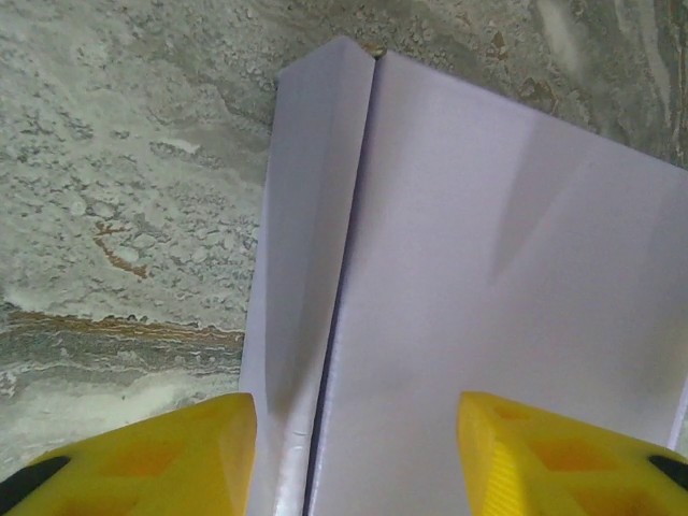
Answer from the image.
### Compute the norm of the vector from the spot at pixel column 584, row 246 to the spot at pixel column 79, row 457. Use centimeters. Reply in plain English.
A straight line from the spot at pixel column 584, row 246 to the spot at pixel column 79, row 457 would be 13.5 centimeters long.

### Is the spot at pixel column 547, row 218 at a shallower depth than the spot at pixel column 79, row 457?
No

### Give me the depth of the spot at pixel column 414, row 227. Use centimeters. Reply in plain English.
The camera sees the spot at pixel column 414, row 227 at a depth of 9.5 centimeters.

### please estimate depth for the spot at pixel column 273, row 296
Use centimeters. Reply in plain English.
Judging by eye, the spot at pixel column 273, row 296 is 10.2 centimeters from the camera.

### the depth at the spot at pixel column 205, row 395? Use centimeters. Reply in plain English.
The spot at pixel column 205, row 395 appears at a camera distance of 11.7 centimeters.

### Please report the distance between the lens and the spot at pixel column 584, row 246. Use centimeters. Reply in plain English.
The spot at pixel column 584, row 246 is at a depth of 12.9 centimeters.

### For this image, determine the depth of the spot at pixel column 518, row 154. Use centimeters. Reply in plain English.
The image puts the spot at pixel column 518, row 154 at a depth of 10.6 centimeters.

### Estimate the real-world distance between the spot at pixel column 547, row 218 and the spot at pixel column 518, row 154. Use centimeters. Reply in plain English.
Going straight from the spot at pixel column 547, row 218 to the spot at pixel column 518, row 154 covers 2.3 centimeters.

